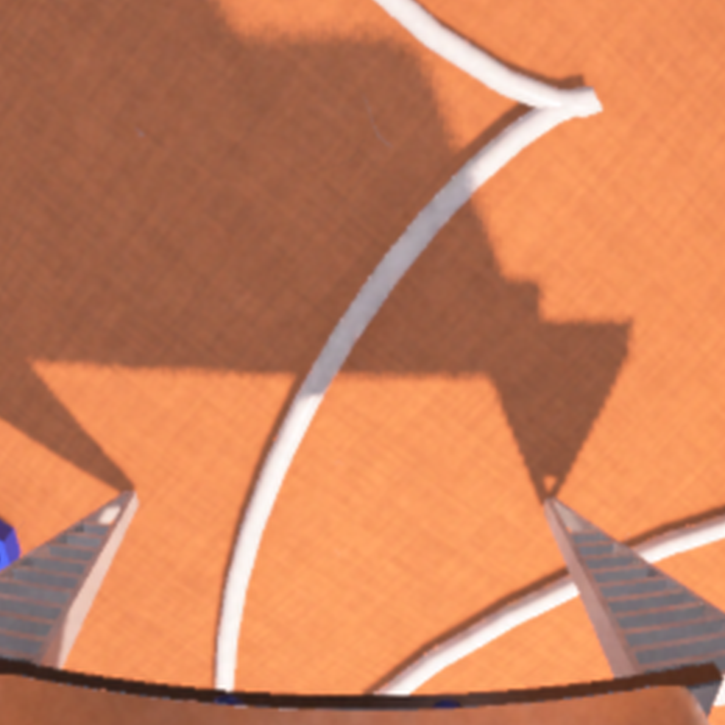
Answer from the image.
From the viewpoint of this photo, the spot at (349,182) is 15.5 centimetres away.
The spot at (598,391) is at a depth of 17.6 centimetres.
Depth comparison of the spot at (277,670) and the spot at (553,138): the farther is the spot at (277,670).
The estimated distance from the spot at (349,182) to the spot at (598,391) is 8.2 centimetres.
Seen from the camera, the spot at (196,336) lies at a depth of 16.8 centimetres.
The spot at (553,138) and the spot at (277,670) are 17.2 centimetres apart.
